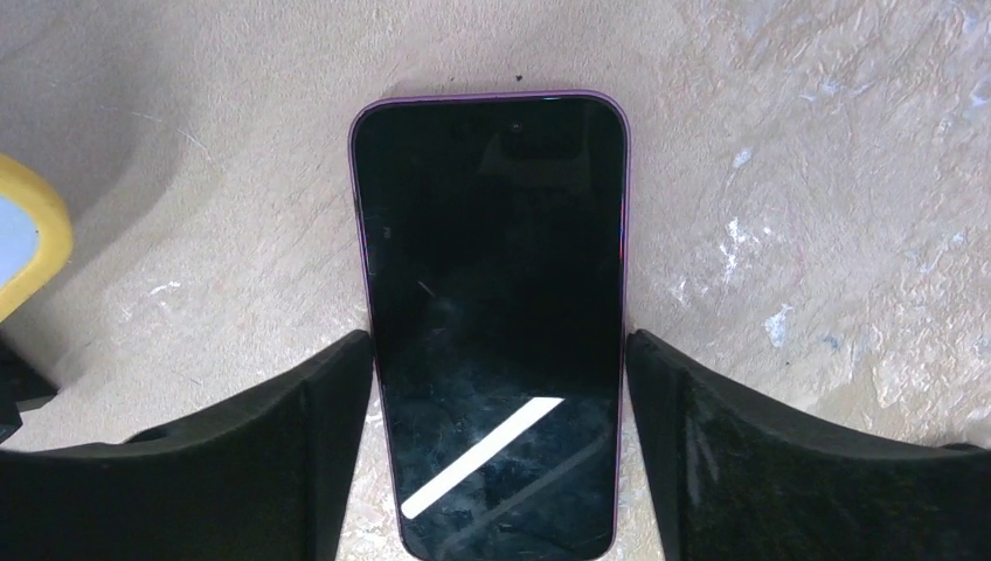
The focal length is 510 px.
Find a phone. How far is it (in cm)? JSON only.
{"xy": [490, 172], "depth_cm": 13.2}
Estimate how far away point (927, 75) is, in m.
0.13
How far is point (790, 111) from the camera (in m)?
0.13
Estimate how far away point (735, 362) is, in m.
0.15
